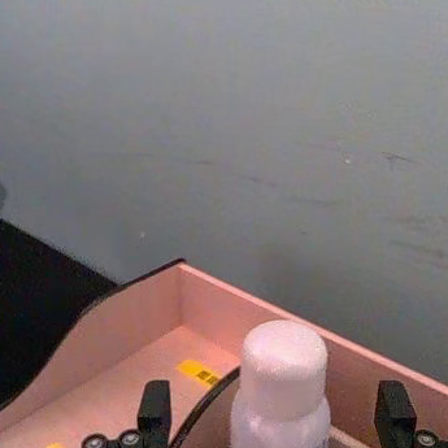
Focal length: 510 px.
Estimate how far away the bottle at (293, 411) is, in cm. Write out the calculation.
Physical size ~ 4.2 cm
Edge pixels: (231, 411), (330, 411)
Size in the image = 330 - 231 = 99 px
Distance from the camera = focal length * physical size / size in the image = 510 * 4.2 / 99 = 21.6 cm
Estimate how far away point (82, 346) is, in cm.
32.9
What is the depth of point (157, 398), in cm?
15.3
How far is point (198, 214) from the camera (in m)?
0.489
